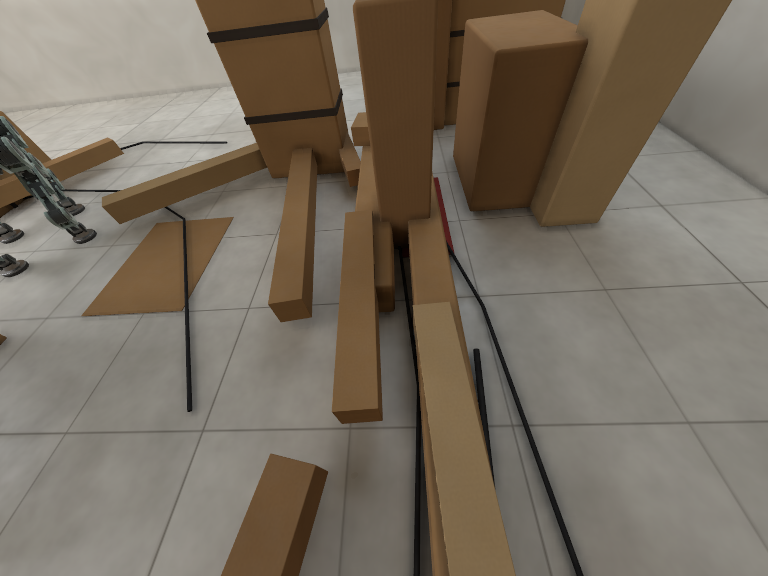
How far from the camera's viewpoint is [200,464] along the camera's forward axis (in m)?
0.702

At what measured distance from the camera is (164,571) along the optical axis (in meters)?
0.583

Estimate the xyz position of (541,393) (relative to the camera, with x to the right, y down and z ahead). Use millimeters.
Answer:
(407, 273, 730)

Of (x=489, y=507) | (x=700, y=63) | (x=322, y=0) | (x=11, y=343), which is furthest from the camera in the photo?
(x=700, y=63)

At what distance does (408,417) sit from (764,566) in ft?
2.233

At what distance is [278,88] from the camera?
123.6 cm

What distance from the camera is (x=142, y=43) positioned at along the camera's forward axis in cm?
260.2

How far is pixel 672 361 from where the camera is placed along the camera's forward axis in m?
0.749

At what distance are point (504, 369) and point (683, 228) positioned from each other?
94.2 centimetres

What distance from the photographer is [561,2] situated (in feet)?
4.449

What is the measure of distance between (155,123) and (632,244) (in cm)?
333.1

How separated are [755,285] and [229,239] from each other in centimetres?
188.7

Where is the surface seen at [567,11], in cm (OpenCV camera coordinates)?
(150.2, -226.4, 231.3)

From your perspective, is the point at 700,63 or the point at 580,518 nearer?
the point at 580,518

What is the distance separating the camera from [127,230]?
4.557 feet

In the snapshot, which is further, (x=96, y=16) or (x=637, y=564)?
(x=96, y=16)

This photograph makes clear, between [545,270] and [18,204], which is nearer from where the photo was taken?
[545,270]

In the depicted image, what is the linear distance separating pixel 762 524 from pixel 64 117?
4.856 metres

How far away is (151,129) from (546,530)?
129.53 inches

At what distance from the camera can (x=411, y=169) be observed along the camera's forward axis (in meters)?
0.861

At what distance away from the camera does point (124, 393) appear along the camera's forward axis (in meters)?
0.842

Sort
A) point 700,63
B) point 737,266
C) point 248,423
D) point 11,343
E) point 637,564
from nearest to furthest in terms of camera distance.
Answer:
point 637,564 < point 248,423 < point 737,266 < point 11,343 < point 700,63

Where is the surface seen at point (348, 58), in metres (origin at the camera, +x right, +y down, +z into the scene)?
(-0.336, -2.175, 2.677)
